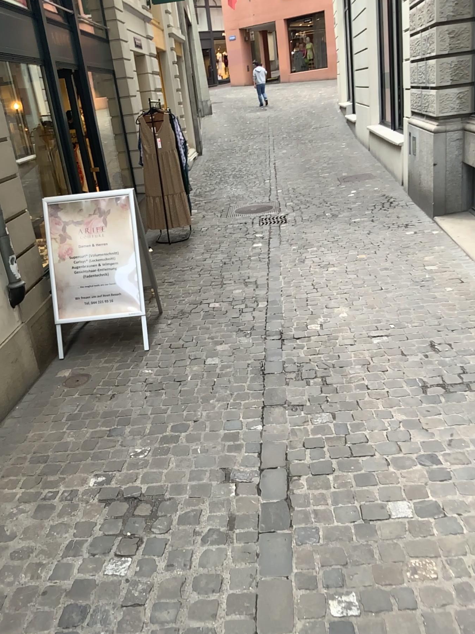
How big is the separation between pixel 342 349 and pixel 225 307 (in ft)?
4.28

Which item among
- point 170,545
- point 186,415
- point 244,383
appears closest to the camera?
point 170,545

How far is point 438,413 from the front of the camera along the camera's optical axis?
283 centimetres

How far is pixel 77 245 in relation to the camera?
4071 millimetres

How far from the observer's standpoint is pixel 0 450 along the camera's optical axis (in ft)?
9.66

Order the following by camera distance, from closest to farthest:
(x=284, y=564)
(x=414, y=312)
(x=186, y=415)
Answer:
(x=284, y=564) → (x=186, y=415) → (x=414, y=312)

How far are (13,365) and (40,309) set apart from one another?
0.62 m

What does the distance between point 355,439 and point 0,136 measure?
108 inches

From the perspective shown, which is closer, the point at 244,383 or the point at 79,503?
the point at 79,503

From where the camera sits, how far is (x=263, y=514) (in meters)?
2.30

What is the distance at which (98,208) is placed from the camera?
405 centimetres

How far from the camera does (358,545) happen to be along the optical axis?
2067 mm

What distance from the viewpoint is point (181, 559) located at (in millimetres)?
2113

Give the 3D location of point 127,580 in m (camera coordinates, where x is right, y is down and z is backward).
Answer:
(-0.39, 0.94, -2.04)

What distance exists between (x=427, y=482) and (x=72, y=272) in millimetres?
2808

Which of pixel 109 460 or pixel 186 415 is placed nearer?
pixel 109 460

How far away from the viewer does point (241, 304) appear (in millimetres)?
4684

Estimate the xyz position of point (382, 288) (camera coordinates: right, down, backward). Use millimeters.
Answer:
(1186, -235, -4646)

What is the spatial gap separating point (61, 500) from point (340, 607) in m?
1.31

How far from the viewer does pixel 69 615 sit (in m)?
1.92

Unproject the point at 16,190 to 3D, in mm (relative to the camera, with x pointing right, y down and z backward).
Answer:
(-1435, -823, -3644)

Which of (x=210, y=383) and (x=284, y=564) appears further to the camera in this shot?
(x=210, y=383)

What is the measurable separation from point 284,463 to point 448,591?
2.99 ft
